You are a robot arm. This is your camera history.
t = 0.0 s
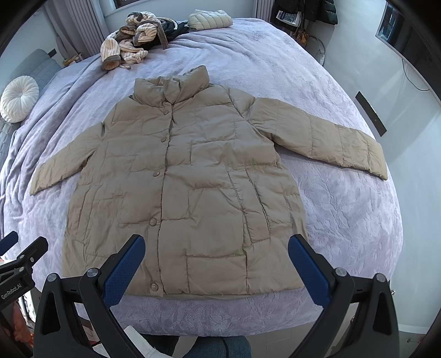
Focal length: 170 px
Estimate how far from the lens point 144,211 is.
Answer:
30.6 centimetres from the camera.
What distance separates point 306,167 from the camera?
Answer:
35.5 centimetres.
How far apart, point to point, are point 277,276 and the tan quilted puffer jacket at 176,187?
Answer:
Close to 25.5 centimetres.
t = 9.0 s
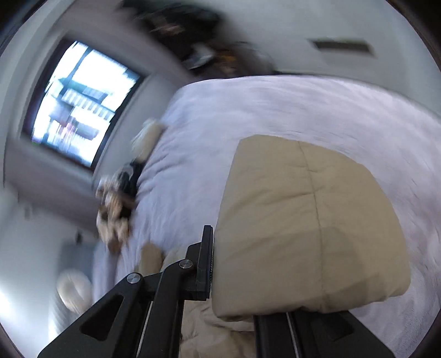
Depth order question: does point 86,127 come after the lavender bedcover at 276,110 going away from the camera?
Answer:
yes
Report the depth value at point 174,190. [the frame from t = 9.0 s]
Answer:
53.3 centimetres from the camera.
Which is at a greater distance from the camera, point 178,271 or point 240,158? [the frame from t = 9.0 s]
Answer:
Farther: point 240,158
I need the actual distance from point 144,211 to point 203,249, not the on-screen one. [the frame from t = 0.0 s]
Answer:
They're about 13.9 centimetres apart.
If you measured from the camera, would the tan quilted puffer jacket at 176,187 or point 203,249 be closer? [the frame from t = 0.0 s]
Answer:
Looks like point 203,249.
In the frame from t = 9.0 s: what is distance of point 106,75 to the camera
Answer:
The camera is 124.1 centimetres from point 106,75.
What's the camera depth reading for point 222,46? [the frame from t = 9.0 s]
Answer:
It's roughly 112.8 centimetres from the lens.
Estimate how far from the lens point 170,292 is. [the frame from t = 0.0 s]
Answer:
Its depth is about 24.7 centimetres.
